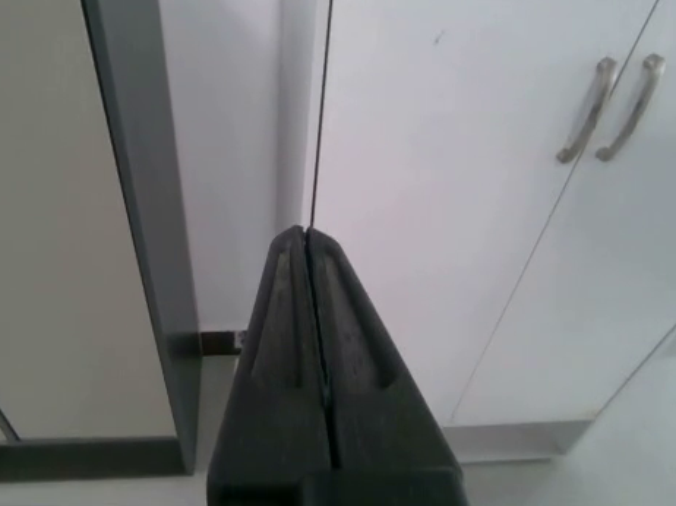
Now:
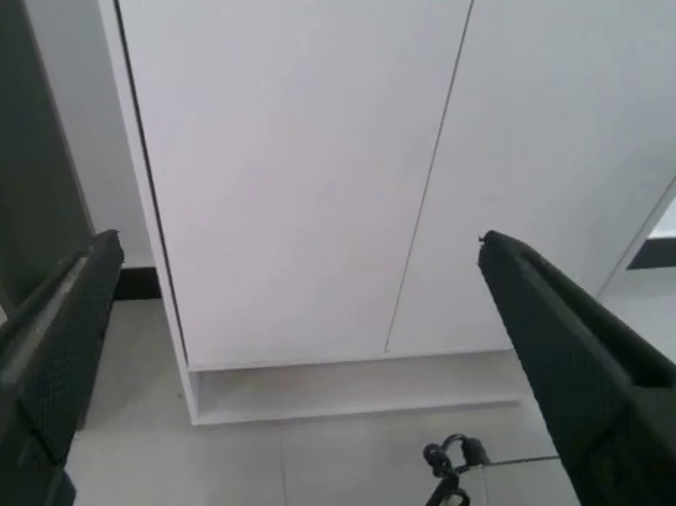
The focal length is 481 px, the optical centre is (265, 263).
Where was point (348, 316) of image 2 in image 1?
[426, 398]
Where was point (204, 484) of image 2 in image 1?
out of view
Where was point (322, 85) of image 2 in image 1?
[437, 260]
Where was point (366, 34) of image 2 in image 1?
[474, 232]
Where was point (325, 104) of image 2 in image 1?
[437, 270]
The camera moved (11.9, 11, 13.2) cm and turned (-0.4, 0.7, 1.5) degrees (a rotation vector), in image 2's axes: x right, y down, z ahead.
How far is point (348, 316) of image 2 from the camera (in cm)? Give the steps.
In image 1: (426, 398)
Lens distortion: small
Corrected for the turn = (426, 398) rotated by (0.4, -0.7, -1.5) degrees = (423, 390)
Disparity in x = 423 − 348 = 75 px
Pixels from centre = 423 − 265 = 158 px
Depth = (focal length × move right − pixels from centre × move ahead) ÷ disparity = (481 × 11.9 − 158 × 13.2) ÷ 75 = (5723.9 − 2085.6) ÷ 75 = 3638.3 ÷ 75 = 48.5 cm
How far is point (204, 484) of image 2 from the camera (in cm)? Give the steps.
In image 1: out of view, so can't triangulate
Depth by eye ≈ 55.8 cm
